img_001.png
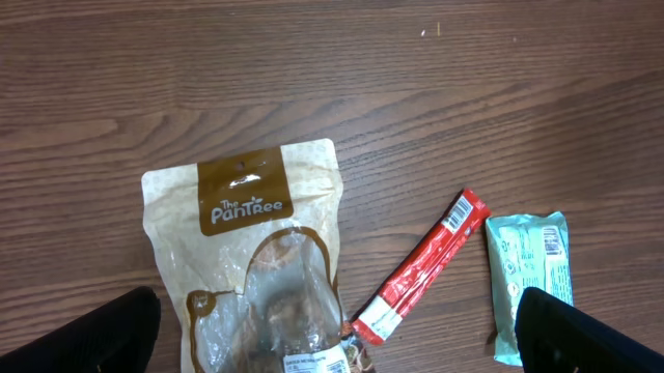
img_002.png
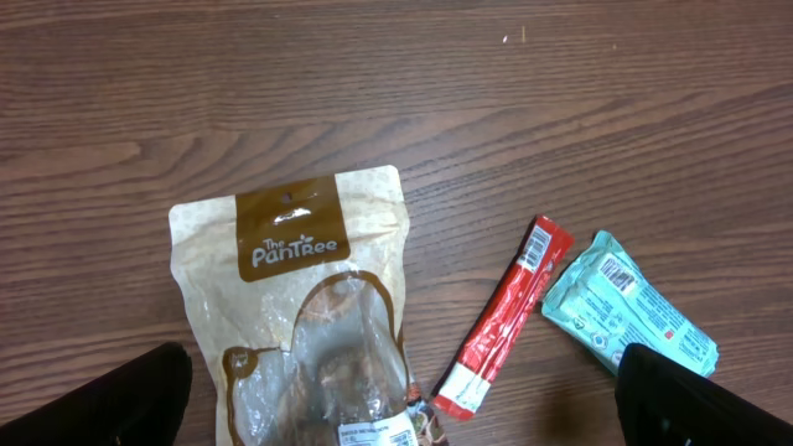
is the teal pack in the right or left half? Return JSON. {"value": "right"}
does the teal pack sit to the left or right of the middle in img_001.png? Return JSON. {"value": "right"}
